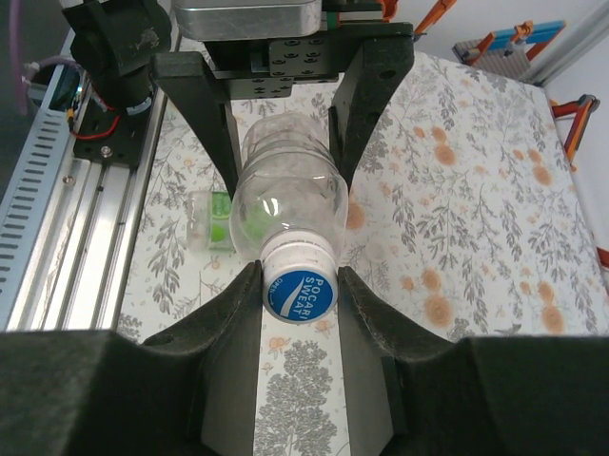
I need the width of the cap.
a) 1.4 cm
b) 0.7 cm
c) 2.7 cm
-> c)
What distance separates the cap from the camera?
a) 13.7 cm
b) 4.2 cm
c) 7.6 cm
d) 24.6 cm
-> a)
